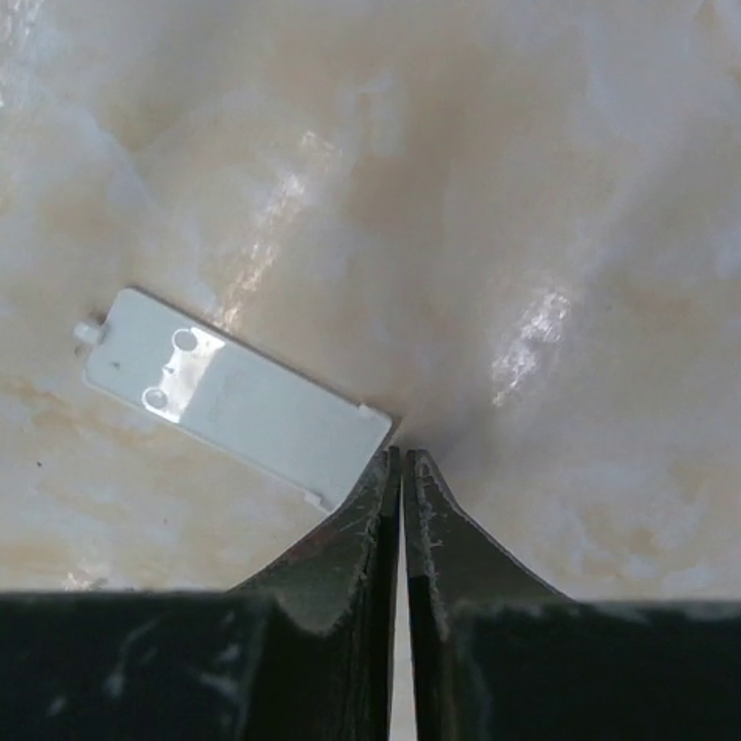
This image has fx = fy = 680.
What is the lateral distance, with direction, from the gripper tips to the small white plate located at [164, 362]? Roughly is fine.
2 inches to the left
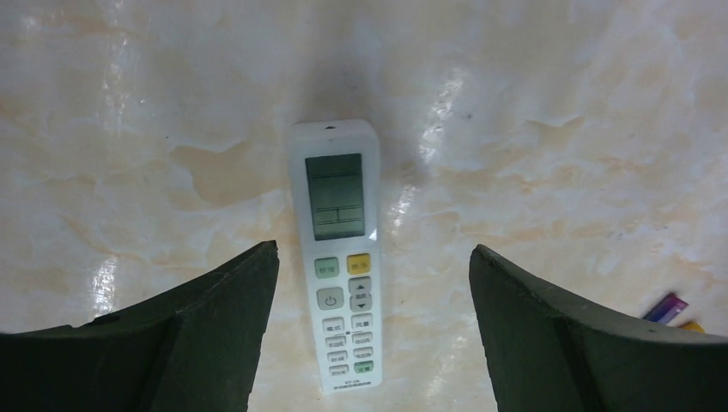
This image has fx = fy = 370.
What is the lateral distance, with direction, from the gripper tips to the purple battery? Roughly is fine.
8 inches to the right
